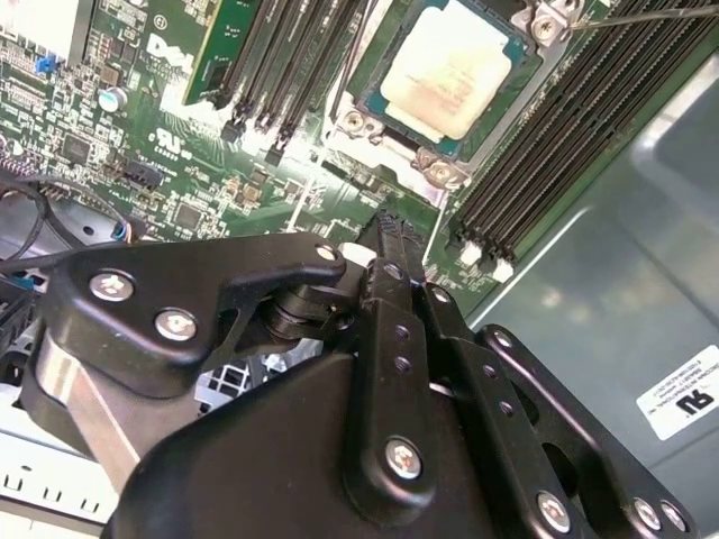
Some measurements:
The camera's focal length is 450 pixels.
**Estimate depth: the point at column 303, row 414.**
0.069 m

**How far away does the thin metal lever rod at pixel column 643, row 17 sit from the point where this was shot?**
0.164 m

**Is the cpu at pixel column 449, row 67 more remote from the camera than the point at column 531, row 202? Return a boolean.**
false

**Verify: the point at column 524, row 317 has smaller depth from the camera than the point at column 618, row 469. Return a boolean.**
false

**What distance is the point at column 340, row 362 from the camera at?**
0.084 m

